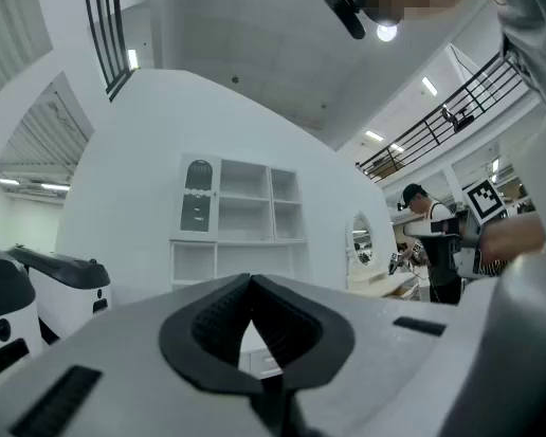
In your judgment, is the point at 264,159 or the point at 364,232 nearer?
the point at 264,159

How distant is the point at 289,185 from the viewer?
4.989ft

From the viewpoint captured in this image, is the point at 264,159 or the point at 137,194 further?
the point at 264,159

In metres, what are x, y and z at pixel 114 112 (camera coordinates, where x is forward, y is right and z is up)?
(1.013, -1.738, 1.141)

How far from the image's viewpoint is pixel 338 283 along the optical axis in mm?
1632

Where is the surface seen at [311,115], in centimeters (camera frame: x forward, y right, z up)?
(521.6, 154.2, 377.9)

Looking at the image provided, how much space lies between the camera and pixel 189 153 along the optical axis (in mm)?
1026

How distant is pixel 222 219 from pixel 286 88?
16.526 feet

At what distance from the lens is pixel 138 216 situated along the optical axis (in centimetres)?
100.1

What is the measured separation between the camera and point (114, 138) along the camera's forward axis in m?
0.993

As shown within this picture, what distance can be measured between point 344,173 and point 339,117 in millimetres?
4249

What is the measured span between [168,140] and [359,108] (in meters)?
5.565

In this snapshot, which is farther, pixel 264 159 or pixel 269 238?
pixel 264 159

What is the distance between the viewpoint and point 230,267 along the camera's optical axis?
4.028ft

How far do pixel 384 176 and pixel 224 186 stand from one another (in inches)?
200.36

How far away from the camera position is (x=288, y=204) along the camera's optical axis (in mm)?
1358

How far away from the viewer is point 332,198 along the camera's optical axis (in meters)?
1.936
